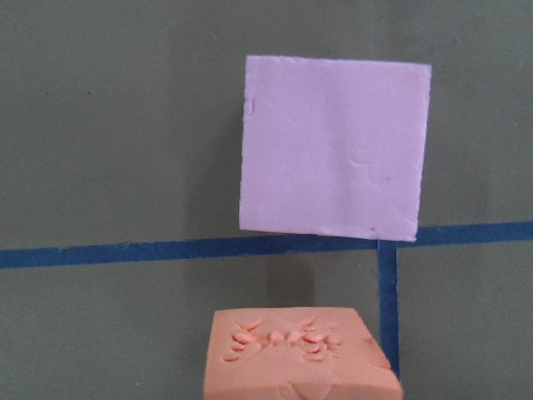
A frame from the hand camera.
Q1. In OpenGL-style texture coordinates with v = 0 at the bottom of the image, which has the smaller v, the pink block at (334, 137) or the dented orange block at (298, 353)?
A1. the dented orange block

Q2. With y pointing up, when moving the mouse from the pink block at (334, 137) to the dented orange block at (298, 353), is the vertical offset negative or positive?
A2. negative

